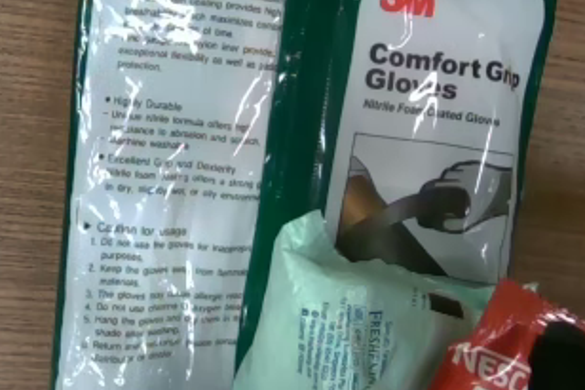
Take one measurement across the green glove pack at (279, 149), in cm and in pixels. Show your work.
Physical size ≈ 12.8 cm
Edges: (73, 131), (520, 170)
Size in pixels = √((520 − 73)² + (170 − 131)²) = 449 px
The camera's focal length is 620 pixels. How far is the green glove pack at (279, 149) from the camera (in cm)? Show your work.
Depth = focal length × physical size ÷ size in pixels = 620 × 12.8 ÷ 449 = 17.7 cm
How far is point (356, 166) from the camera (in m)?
0.174
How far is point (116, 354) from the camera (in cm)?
16.7
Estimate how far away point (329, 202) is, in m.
0.175
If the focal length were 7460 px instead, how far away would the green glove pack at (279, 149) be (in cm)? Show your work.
Depth = focal length × physical size ÷ size in pixels = 7460 × 12.8 ÷ 449 = 212.7 cm
